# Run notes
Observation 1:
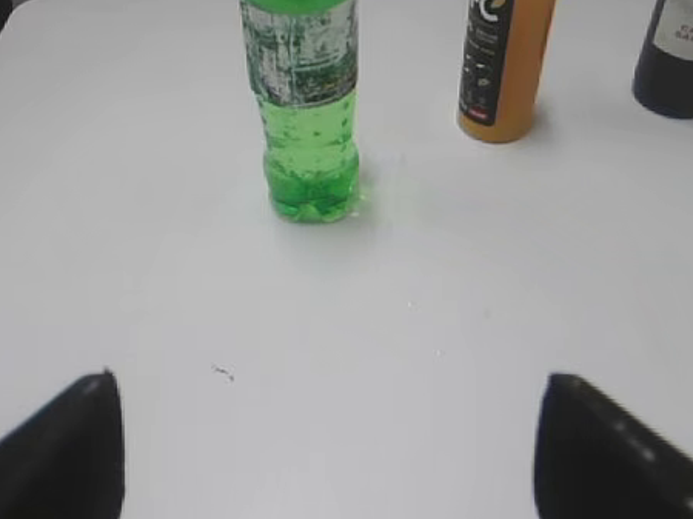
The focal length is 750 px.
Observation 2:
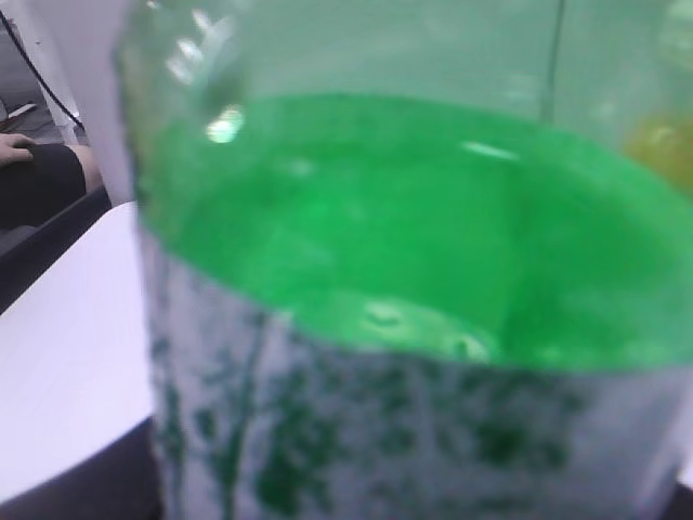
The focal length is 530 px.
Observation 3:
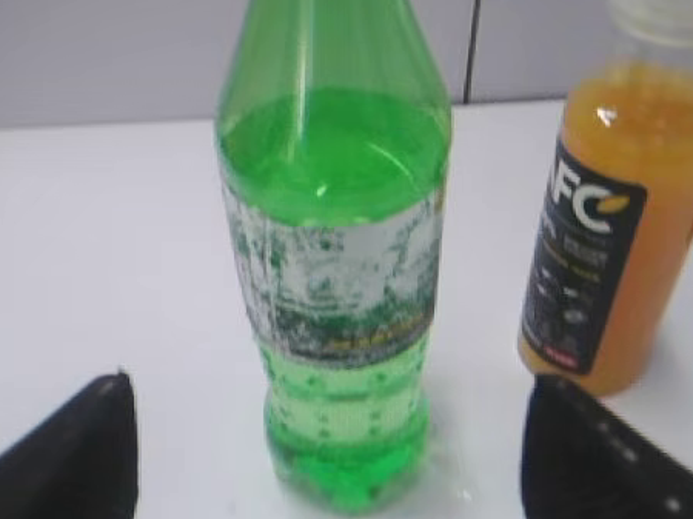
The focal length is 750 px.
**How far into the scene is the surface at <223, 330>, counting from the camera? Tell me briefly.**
The camera is 12.9 inches from the surface at <223, 330>.

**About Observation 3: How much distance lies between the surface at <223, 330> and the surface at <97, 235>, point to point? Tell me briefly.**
Straight line: 3.5 inches.

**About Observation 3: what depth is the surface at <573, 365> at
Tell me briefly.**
Somewhere near 11.5 inches.

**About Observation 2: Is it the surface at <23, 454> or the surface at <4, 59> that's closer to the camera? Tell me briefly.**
That's the surface at <23, 454>.

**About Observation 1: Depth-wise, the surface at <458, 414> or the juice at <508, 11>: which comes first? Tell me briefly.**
The surface at <458, 414> is the nearer one.

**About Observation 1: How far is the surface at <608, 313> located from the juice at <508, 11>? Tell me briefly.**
The distance is about 6.9 inches.

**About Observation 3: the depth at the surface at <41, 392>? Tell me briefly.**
The depth is 12.0 inches.

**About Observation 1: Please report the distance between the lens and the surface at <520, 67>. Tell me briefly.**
About 18.0 inches from the camera.

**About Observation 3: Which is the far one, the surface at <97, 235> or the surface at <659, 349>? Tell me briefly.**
The surface at <97, 235>.

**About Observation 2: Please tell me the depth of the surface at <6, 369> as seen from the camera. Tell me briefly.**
Roughly 11.0 inches.

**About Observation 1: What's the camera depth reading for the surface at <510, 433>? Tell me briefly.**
Approximately 14.2 inches.

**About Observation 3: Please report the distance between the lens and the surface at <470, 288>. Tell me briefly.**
It's about 13.4 inches away.

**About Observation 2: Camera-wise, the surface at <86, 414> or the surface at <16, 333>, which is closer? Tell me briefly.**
The surface at <86, 414> is nearer the lens.

